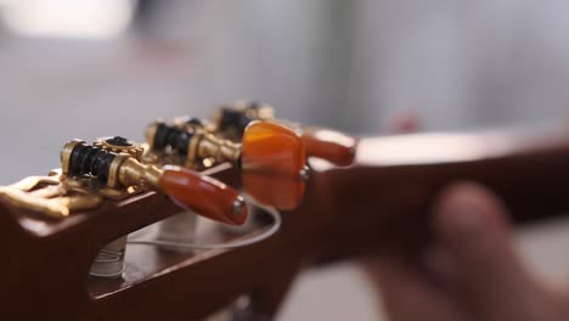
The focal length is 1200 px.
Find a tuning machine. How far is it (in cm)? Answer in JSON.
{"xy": [310, 135], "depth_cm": 31.7}
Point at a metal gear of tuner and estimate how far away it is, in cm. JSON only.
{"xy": [120, 146], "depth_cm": 27.7}
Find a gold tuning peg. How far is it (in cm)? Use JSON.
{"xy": [153, 179], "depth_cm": 26.4}
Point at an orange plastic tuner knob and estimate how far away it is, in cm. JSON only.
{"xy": [203, 195], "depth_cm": 25.6}
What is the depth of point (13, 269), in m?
0.250
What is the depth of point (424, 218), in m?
0.423
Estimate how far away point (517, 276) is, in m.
0.417
